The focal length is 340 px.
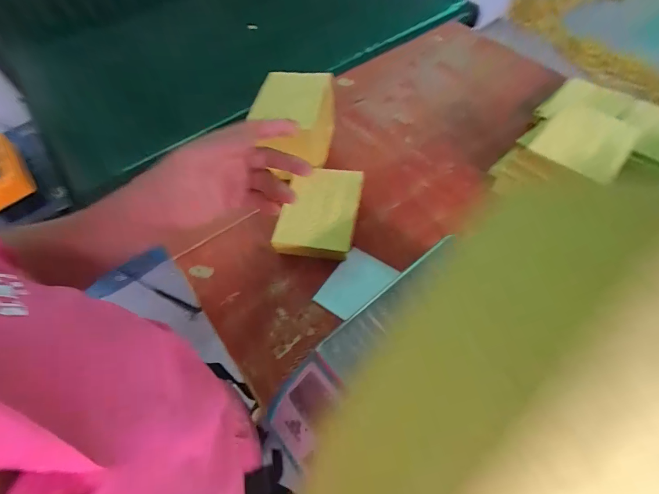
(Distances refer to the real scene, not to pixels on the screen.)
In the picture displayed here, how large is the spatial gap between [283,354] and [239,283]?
0.129m

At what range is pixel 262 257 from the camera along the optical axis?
1.770 ft

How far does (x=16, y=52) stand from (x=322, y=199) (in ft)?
4.197

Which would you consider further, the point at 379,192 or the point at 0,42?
the point at 0,42

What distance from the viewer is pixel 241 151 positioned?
0.309 metres

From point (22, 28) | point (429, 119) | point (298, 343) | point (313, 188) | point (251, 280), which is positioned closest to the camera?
point (298, 343)

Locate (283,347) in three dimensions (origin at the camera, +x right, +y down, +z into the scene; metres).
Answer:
(-0.063, 0.139, 0.470)

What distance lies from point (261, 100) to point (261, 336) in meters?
0.388

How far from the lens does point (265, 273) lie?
20.76 inches

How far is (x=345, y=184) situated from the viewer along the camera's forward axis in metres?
0.570

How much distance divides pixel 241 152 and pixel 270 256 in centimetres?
25.4

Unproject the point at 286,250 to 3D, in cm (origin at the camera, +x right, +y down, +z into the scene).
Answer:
(-6.7, 0.6, 53.4)

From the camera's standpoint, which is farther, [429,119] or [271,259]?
[429,119]

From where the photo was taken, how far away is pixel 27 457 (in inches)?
5.68

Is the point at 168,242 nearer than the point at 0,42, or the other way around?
the point at 168,242

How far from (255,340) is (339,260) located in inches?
6.74

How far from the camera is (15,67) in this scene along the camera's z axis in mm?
1155

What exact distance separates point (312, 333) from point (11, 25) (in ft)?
4.503

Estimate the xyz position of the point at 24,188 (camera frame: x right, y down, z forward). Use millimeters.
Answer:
(-492, -95, 547)

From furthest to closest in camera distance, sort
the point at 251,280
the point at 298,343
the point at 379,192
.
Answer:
the point at 379,192 > the point at 251,280 > the point at 298,343

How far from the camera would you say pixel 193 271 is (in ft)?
1.775

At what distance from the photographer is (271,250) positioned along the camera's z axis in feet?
1.778

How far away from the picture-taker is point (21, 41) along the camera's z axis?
3.510 feet
